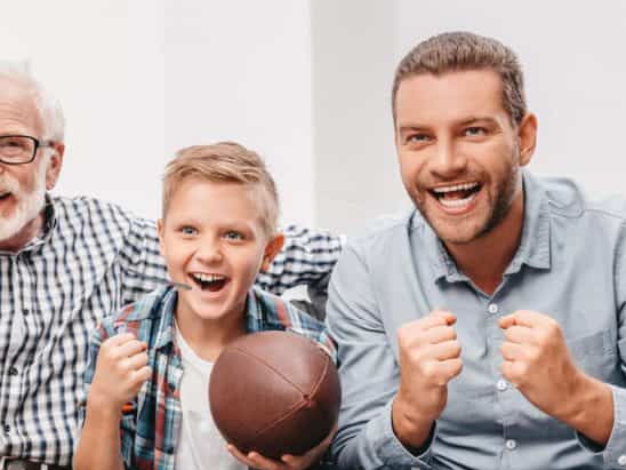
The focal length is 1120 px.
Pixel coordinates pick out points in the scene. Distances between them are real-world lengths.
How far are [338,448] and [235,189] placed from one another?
1.56ft

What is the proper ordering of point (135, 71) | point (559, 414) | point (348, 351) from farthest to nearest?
point (135, 71), point (348, 351), point (559, 414)

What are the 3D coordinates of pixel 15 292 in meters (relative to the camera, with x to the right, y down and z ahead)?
(-0.58, 0.11, 2.15)

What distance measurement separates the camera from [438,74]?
1.84 metres

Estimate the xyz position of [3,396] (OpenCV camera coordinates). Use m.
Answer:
(-0.58, 0.30, 2.05)

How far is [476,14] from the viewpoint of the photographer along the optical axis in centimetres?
519

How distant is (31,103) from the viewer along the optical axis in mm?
2203

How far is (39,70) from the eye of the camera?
14.9 ft

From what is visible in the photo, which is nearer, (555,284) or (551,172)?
(555,284)

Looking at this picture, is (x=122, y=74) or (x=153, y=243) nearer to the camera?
(x=153, y=243)

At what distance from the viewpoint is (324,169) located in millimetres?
4249

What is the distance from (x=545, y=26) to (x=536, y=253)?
11.3 feet

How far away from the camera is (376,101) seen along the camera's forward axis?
4.85 meters

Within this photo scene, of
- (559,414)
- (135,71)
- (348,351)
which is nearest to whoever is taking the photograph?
(559,414)

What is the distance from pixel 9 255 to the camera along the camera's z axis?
2.18 m

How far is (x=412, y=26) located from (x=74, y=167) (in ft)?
5.74

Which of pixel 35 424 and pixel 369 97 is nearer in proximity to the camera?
pixel 35 424

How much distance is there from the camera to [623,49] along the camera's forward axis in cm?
508

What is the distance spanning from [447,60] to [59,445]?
3.21 feet

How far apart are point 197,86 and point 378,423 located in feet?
8.68

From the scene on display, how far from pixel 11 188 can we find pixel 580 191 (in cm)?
105

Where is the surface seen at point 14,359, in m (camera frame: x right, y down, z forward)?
(-0.57, 0.24, 2.09)

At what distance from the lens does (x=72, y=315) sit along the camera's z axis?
2.13 metres
